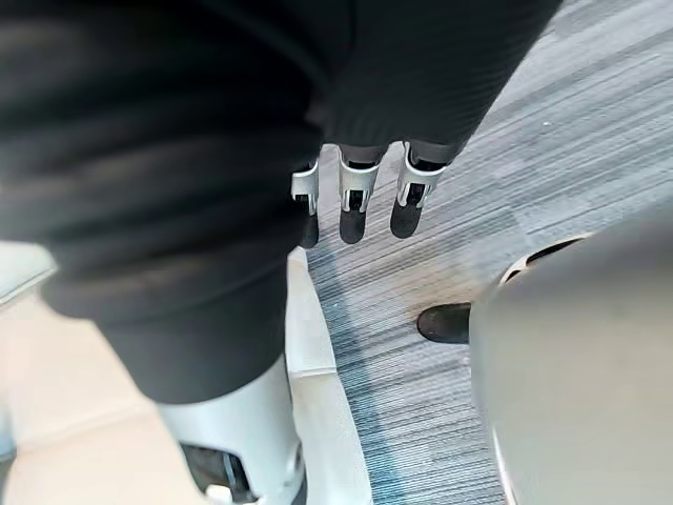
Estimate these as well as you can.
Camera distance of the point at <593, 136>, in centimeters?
52.4
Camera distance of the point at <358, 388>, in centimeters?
60.4
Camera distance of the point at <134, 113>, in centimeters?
3.8
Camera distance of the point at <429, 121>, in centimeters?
8.3
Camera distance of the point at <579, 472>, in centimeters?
7.4
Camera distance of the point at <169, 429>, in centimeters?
6.4
